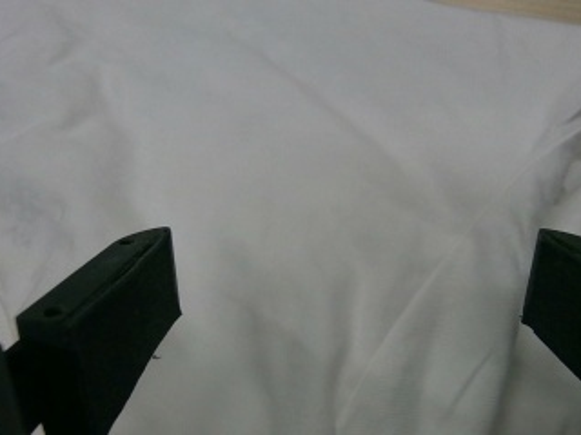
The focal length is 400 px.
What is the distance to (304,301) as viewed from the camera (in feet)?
0.416

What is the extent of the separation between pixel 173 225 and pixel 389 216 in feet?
0.258

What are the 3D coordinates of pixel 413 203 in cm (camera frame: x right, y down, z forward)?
(4.5, -0.5, 14.2)

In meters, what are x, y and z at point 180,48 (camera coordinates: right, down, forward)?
(-0.056, -0.088, 0.206)

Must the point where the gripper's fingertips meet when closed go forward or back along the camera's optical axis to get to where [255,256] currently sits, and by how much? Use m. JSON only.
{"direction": "forward", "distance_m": 0.026}

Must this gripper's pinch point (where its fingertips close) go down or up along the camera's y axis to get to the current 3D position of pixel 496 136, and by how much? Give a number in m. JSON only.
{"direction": "up", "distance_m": 0.039}

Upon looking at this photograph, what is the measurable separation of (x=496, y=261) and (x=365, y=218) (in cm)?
4.6

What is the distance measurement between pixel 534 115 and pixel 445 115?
0.118 feet

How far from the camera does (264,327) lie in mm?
124

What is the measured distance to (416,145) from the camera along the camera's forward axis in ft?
0.515

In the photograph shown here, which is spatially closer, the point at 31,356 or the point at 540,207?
the point at 31,356

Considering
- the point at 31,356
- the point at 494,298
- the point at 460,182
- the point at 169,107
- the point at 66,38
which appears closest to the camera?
the point at 31,356

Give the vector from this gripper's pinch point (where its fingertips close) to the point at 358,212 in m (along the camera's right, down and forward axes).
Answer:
(0.010, -0.008, 0.031)

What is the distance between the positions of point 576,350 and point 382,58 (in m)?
0.157

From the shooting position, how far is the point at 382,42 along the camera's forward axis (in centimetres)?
19.8

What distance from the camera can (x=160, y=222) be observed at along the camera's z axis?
0.148 m

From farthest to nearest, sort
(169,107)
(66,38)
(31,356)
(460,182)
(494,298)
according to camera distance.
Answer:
(66,38) > (169,107) > (460,182) > (494,298) > (31,356)

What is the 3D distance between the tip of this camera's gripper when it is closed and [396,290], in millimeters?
28

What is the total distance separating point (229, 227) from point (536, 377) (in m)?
0.106

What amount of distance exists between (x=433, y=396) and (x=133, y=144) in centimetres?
15.0

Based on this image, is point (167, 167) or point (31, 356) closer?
point (31, 356)

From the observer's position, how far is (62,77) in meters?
0.210

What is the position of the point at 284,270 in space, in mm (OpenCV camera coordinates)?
(-2, 18, 134)

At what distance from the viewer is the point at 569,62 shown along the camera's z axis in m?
0.172

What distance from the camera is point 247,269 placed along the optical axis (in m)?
0.136

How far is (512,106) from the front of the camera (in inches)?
6.40

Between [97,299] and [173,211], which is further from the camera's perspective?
[173,211]
